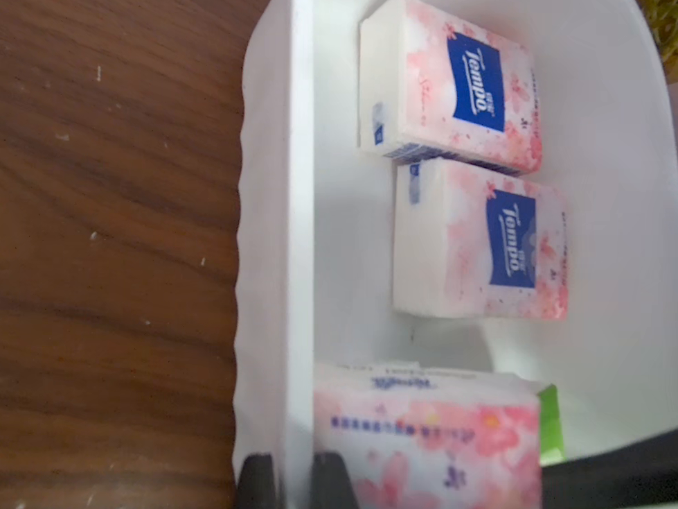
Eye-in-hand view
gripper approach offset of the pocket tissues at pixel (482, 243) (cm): 8.1
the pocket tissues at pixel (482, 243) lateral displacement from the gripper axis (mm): 62 to the right
